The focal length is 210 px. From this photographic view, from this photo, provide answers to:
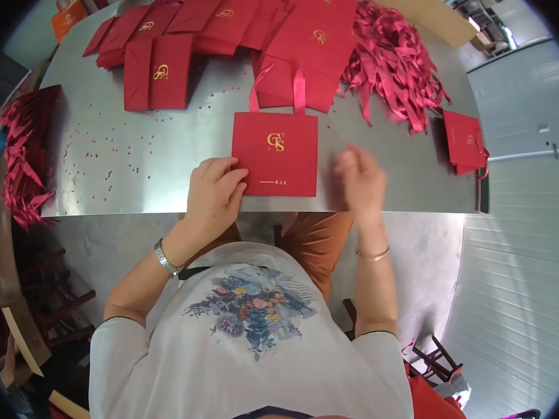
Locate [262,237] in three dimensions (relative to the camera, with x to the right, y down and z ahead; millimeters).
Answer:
(-91, 153, 1149)

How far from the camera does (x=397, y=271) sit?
4.319 ft

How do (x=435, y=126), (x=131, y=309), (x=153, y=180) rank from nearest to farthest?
(x=131, y=309) → (x=153, y=180) → (x=435, y=126)

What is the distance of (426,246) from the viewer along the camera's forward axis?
1348mm

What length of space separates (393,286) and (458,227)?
190.0 cm

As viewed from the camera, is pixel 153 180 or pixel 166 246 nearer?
pixel 166 246

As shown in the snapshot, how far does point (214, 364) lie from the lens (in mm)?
166

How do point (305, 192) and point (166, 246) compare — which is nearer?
point (166, 246)

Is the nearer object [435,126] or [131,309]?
[131,309]

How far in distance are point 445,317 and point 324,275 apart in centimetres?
200.5

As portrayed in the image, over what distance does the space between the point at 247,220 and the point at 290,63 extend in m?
0.899

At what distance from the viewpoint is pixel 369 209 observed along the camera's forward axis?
28.7 cm

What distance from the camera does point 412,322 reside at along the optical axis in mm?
1351

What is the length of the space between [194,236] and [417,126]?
48.8cm

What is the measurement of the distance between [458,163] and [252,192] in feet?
1.674

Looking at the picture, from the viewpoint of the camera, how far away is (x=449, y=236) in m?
1.446

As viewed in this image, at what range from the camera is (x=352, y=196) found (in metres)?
0.296

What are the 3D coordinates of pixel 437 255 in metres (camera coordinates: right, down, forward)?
(1.314, 0.368, 1.392)

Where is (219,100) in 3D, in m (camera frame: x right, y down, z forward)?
(-0.106, -0.195, 0.336)

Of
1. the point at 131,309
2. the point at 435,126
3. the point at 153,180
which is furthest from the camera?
the point at 435,126

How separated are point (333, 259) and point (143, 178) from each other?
1.546 feet

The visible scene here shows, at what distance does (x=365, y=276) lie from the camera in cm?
31.7

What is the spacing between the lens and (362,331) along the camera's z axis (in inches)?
12.51
